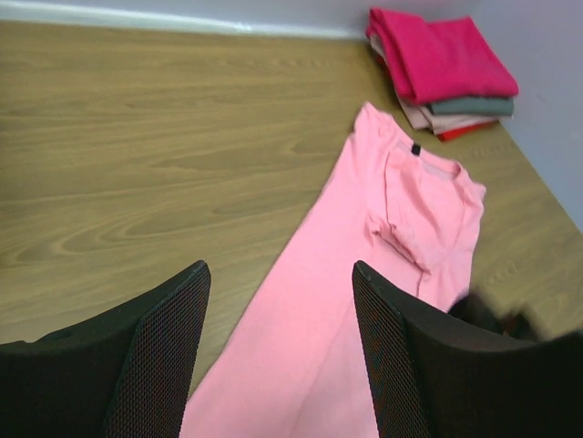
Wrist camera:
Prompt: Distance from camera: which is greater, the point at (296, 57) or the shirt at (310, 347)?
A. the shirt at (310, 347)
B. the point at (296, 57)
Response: B

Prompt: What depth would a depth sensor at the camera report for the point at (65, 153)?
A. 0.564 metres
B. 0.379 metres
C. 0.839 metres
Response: B

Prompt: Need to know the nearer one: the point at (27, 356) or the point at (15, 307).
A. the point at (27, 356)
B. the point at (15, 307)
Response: A

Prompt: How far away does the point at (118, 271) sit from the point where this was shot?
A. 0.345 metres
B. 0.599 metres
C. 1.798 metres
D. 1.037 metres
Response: A

